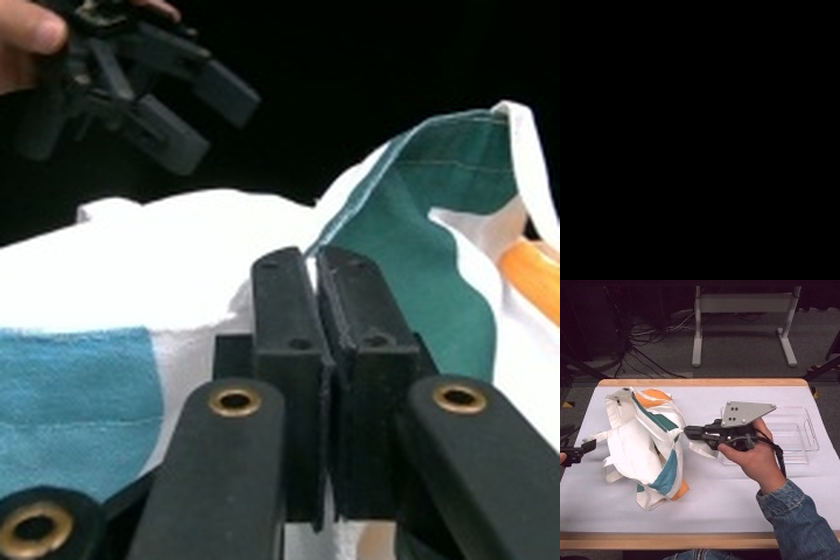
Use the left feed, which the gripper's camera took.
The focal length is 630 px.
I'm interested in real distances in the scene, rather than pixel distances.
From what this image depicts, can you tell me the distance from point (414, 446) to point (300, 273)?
1.67 inches

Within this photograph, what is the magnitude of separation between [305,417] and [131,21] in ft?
1.059

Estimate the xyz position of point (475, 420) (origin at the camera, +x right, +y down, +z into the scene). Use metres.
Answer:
(0.021, 0.015, 0.068)

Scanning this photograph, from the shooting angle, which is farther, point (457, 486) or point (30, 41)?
point (30, 41)

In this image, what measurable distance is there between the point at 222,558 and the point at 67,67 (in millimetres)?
285

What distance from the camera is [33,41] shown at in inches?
11.62

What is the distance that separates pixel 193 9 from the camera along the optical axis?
102.7cm

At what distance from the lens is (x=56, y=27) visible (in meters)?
0.293

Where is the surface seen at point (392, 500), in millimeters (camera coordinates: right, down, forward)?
(14, 29, 82)

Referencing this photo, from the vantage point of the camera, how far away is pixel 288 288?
9.6 centimetres

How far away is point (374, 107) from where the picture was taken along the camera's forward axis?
1.235 m

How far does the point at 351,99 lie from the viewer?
47.55 inches

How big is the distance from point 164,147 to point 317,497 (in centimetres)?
25.2

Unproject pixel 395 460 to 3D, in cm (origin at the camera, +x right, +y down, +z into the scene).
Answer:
(1.4, 2.3, 7.9)

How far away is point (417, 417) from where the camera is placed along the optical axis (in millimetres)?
69

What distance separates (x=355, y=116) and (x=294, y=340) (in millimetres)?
1205

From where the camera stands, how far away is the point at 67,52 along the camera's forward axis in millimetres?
298

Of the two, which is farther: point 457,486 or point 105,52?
point 105,52

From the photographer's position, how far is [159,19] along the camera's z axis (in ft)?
1.211

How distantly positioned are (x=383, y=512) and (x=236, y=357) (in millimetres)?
29
